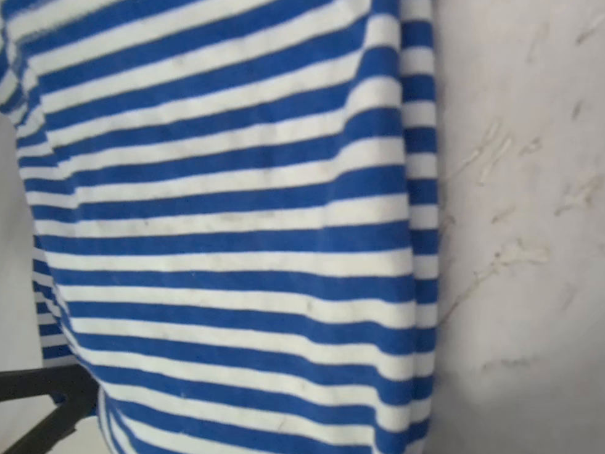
Operator: So how far is the spot at [388, 420] from the spot at [287, 332], in meters? Use a full sentence.
Robot: Measured point to point, the spot at [388, 420] and the spot at [287, 332] are 0.032 m apart.
Operator: Estimate how far from the lens the spot at [388, 420] is. I need it in meters. Use a full sentence.
Robot: From the viewpoint of this photo, the spot at [388, 420] is 0.081 m away.
Operator: Looking at this photo, what's the depth of the spot at [198, 165], in meters? Use a full sentence.
Robot: Looking through the camera, the spot at [198, 165] is about 0.114 m away.
